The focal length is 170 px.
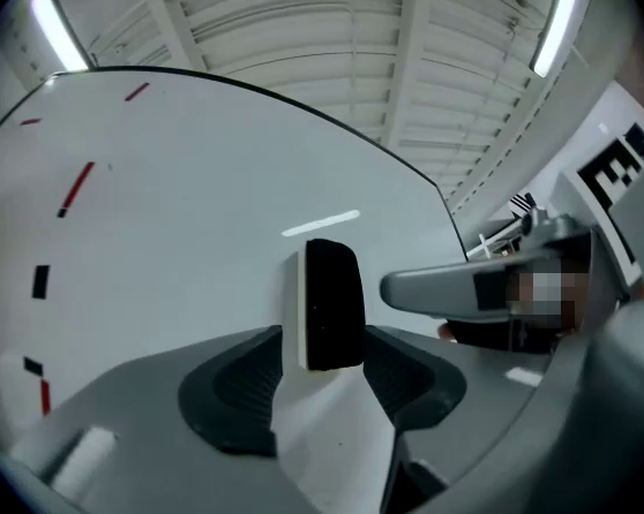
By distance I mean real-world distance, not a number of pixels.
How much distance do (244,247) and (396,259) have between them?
0.718ft

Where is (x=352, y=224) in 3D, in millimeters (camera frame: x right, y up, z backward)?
(43, 46, -239)

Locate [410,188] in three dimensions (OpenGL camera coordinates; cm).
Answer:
(23.0, 17.7, -40.2)

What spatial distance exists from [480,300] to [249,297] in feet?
0.527

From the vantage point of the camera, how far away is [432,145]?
163.5 centimetres

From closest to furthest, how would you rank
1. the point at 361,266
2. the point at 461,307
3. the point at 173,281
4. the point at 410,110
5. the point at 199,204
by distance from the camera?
1. the point at 461,307
2. the point at 173,281
3. the point at 199,204
4. the point at 361,266
5. the point at 410,110

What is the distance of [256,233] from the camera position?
166 mm

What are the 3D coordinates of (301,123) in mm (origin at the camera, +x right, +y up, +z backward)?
(-38, 245, -268)

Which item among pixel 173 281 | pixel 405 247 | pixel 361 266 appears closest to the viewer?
pixel 173 281

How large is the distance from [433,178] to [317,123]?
2684 millimetres

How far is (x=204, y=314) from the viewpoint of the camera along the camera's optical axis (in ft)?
0.396

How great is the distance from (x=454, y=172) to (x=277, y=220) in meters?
2.999

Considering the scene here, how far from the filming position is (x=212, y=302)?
127 mm

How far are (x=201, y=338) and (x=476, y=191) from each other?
394.4cm

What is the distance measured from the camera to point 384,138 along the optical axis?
1493 mm

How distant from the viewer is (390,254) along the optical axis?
0.856 feet

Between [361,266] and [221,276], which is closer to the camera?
[221,276]

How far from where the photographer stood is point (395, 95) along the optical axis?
3.357 ft

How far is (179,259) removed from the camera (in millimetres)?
122

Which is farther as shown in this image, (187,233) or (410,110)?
(410,110)

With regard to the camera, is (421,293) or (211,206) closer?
(421,293)

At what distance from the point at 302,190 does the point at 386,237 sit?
0.491ft

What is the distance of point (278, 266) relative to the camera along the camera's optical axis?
0.166m
